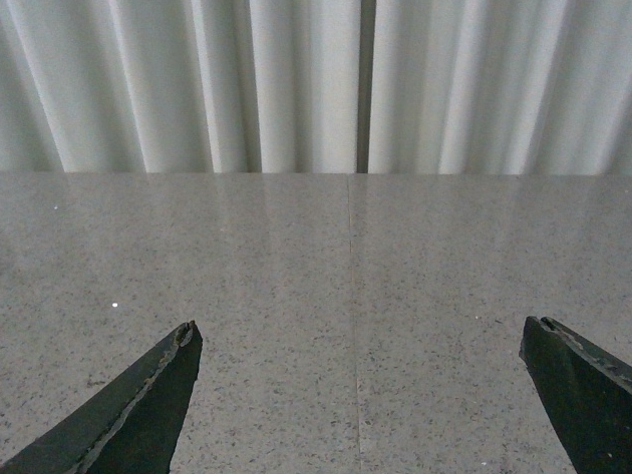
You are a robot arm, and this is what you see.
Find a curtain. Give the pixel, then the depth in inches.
297,77, 24.3 in
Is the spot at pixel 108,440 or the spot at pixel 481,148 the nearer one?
the spot at pixel 108,440
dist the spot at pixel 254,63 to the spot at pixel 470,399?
20.9 in
